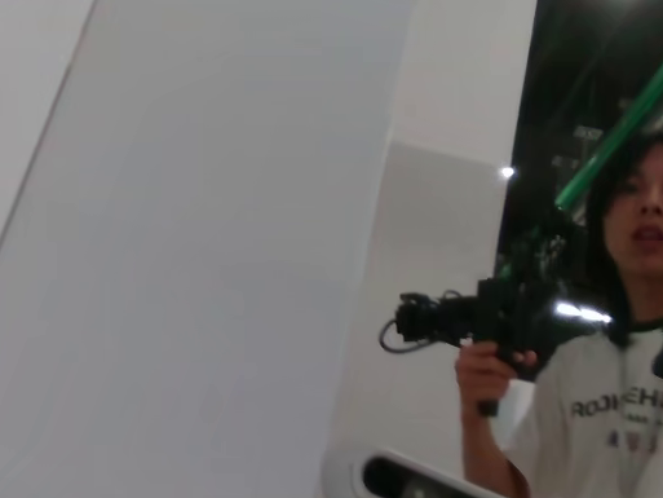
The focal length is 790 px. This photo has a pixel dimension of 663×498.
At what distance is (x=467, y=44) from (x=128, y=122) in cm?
150.1

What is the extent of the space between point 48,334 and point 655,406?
2.633ft

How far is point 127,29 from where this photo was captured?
3.151ft

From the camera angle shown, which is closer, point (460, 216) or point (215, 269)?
point (215, 269)

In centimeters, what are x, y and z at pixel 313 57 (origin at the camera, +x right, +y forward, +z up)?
(-2.3, 98.3, 23.8)

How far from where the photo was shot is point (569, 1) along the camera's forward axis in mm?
4339

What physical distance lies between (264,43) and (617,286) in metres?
0.647

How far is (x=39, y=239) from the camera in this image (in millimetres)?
853

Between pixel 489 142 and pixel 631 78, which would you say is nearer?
pixel 489 142

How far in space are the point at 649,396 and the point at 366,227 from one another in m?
0.503

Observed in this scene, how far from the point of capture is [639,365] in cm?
113.8

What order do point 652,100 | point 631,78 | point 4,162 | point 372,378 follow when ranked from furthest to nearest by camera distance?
1. point 631,78
2. point 652,100
3. point 372,378
4. point 4,162

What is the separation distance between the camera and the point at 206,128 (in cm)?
92.8

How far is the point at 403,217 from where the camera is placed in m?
2.006

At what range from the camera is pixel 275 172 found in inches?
36.24

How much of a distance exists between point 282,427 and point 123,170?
1.123 feet

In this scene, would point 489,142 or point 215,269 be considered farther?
point 489,142

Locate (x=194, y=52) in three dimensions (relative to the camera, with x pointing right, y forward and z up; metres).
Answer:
(-0.167, 0.962, 0.239)

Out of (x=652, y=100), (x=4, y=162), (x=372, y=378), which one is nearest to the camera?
(x=4, y=162)

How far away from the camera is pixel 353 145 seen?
948 mm

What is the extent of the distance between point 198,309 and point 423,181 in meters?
1.281

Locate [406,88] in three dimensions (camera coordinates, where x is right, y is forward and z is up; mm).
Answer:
(202, 2146, 434)

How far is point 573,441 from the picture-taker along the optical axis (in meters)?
1.144
